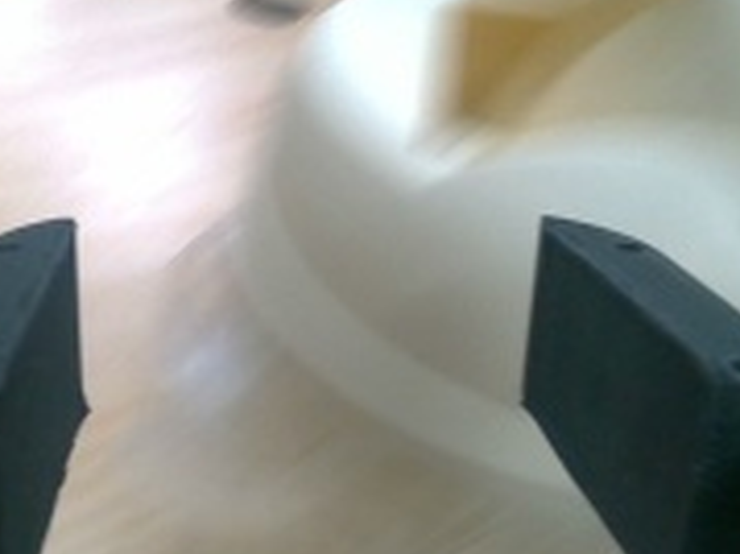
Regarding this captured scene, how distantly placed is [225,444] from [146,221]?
12.5 cm

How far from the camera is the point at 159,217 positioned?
387mm

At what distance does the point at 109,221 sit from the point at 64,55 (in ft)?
0.496

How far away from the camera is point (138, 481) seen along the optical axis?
28.8 centimetres

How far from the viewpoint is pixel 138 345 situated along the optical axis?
0.327m

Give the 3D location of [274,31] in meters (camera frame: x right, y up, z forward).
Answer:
(-0.060, 0.154, 0.554)

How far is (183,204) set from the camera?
0.398 m

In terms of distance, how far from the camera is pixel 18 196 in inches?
14.70

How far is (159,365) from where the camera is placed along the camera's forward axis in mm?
322

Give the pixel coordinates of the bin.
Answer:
[618, 217]

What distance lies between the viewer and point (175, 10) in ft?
1.791

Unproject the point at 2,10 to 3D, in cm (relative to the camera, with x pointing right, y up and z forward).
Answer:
(-21.7, 15.8, 49.8)

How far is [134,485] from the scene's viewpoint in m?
0.286
